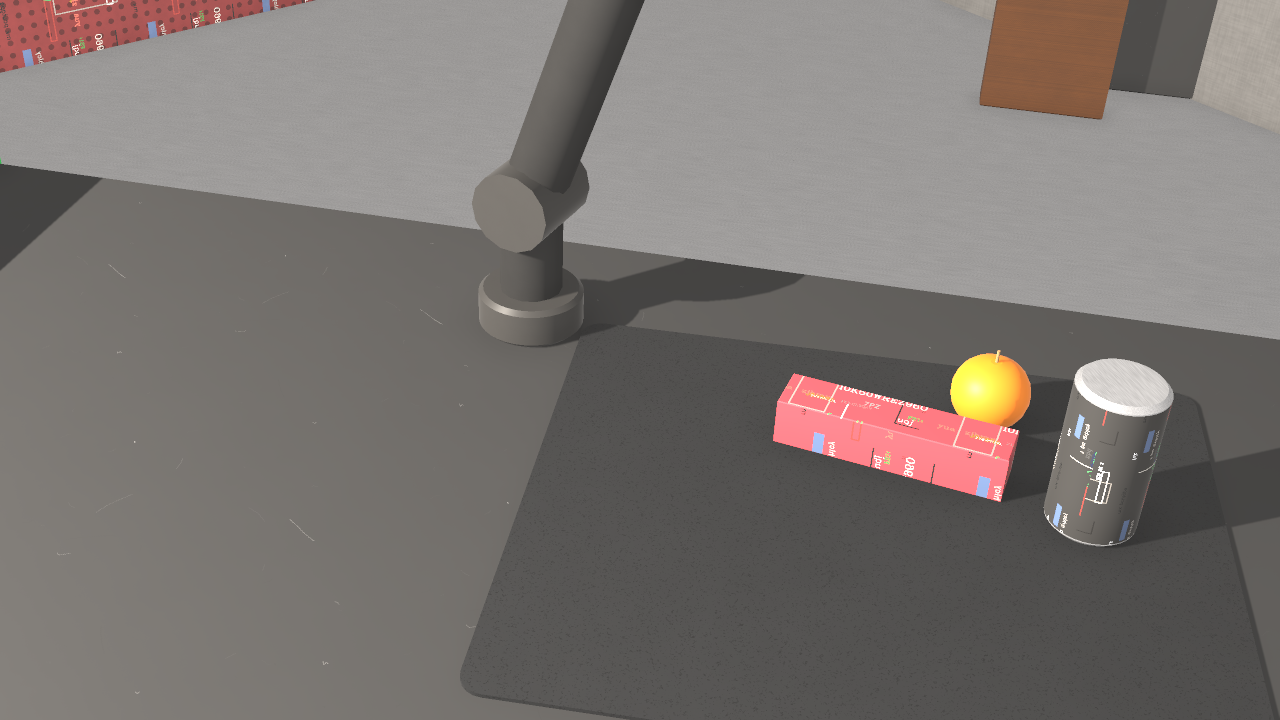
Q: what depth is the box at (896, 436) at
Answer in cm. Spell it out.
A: one hundred thirteen centimetres
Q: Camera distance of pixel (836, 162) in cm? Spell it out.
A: three hundred forty centimetres
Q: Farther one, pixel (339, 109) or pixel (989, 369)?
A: pixel (339, 109)
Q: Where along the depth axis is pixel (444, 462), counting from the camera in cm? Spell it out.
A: one hundred fourteen centimetres
